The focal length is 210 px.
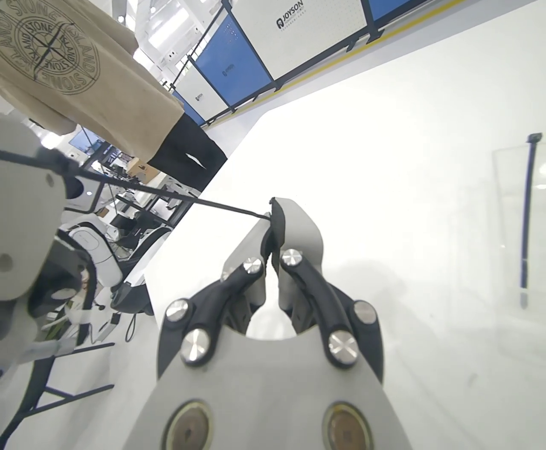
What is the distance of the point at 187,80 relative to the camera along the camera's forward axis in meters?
3.35

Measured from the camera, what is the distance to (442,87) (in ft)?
0.76

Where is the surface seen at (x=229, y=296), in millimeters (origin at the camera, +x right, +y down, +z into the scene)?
(-18, 31, 73)

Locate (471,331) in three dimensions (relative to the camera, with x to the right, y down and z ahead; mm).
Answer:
(116, 71, 115)

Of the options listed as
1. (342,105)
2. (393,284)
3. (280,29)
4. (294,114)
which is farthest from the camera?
(280,29)

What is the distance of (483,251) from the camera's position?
13.3 cm

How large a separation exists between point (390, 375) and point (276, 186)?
27.1 cm

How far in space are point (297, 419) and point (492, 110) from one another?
28.1cm

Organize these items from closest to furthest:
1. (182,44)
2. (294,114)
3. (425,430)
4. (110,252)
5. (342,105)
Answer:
(425,430)
(342,105)
(294,114)
(110,252)
(182,44)

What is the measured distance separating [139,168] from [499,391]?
5.821 feet

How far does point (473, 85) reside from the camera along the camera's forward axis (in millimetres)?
208

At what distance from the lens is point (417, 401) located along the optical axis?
0.11 m

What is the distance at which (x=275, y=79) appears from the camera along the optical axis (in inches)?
103.26

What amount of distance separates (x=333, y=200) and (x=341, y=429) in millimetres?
214

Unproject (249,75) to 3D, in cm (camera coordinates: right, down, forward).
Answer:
(-40.9, -200.0, 275.2)

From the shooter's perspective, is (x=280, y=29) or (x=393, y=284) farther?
(x=280, y=29)

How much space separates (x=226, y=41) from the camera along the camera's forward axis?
2.50 meters

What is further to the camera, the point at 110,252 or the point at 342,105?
the point at 110,252

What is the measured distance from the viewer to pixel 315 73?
209.9 centimetres

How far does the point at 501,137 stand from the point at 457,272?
128mm

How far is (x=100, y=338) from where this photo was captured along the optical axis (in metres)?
1.97

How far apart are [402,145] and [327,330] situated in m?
0.24

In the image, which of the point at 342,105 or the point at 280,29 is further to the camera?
the point at 280,29
